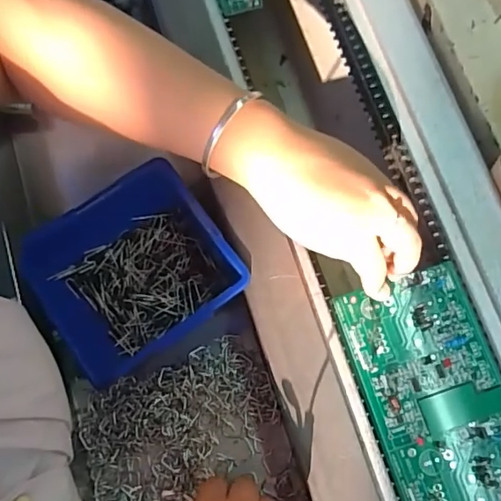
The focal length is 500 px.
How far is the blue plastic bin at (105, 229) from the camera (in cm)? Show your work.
Edge pixels: (51, 326), (214, 223)
Physical span ~ 14.2 cm
Span in pixels = sqrt((214 - 51)**2 + (326 - 223)**2) = 193 px
Depth = focal length * physical span / span in pixels = 500 * 14.2 / 193 = 36.8 cm
